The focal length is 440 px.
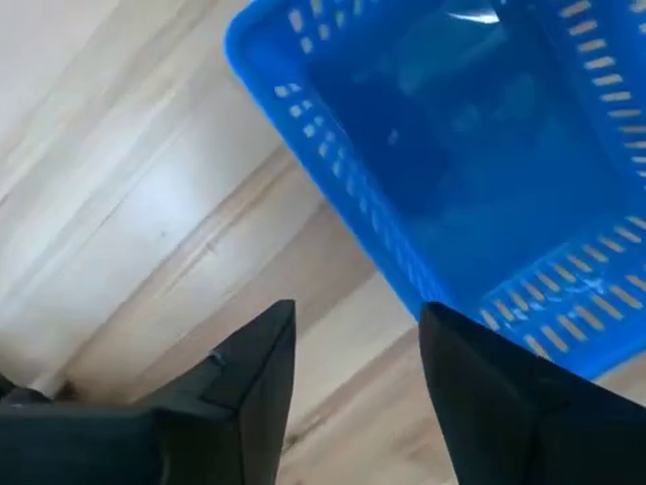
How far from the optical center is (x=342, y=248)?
7.90 inches

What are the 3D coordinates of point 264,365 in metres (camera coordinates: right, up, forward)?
(-0.010, -0.020, 0.071)

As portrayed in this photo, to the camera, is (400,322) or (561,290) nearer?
(561,290)

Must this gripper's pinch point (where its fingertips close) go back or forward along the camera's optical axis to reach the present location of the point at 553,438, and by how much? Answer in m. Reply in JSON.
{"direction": "back", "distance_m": 0.054}

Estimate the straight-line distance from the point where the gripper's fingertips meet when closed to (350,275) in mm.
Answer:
96

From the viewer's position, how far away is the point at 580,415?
5.5 centimetres

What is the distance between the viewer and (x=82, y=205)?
0.19 m

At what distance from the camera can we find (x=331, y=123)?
0.575ft

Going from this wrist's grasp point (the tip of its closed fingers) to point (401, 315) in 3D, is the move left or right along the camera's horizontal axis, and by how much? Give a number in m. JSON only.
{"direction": "right", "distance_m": 0.027}

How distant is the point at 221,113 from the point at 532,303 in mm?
156

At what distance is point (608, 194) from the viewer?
192 millimetres

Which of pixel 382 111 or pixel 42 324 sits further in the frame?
pixel 42 324

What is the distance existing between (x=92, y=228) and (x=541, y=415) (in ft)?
0.64

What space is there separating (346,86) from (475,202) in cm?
7.7

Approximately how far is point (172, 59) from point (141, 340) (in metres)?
0.13

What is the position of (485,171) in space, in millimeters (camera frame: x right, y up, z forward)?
(71, 31, 192)

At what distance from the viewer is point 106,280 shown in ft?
0.67

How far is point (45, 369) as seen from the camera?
213 mm

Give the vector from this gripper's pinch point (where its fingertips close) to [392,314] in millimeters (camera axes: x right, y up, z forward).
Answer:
(23, -15, 102)

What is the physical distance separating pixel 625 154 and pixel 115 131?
21.4 cm

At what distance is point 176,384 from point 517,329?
0.523 ft

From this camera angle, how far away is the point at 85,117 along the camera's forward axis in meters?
0.18

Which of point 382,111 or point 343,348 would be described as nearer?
point 382,111

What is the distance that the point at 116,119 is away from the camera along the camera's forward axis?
7.12 inches

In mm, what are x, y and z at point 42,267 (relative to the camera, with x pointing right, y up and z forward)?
(-129, -11, 200)
